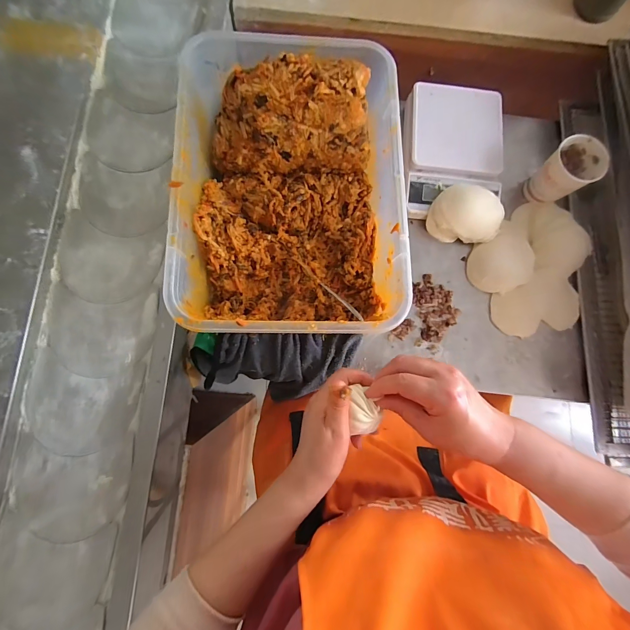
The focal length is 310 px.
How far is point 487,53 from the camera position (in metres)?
0.552

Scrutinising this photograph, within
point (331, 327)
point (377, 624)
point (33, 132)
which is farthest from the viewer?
point (33, 132)

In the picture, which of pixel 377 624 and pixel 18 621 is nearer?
pixel 377 624

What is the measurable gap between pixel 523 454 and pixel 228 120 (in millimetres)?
491

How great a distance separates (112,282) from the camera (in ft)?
1.406

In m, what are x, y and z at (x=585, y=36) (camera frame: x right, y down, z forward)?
(0.460, -0.474, 0.522)

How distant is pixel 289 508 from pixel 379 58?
0.539 metres

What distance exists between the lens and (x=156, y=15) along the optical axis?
48.4cm

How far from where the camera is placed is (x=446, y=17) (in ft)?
1.682

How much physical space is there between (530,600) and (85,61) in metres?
0.799

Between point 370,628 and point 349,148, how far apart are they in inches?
18.64

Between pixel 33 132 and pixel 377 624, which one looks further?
pixel 33 132

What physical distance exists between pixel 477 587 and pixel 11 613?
0.509m

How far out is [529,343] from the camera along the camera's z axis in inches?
18.78

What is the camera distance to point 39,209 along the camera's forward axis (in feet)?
1.372

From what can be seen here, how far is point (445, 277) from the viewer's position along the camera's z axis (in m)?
0.488

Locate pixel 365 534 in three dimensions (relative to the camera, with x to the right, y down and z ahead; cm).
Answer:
(4.2, 18.0, 25.2)

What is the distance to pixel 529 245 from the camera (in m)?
0.487

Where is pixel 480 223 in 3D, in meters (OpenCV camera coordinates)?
(0.254, -0.140, 0.469)

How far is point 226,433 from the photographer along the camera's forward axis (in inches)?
28.12

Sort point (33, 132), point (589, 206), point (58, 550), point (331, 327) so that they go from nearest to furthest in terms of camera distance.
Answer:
point (331, 327)
point (58, 550)
point (33, 132)
point (589, 206)

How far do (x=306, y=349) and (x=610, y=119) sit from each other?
2.021 ft

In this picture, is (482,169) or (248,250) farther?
(482,169)
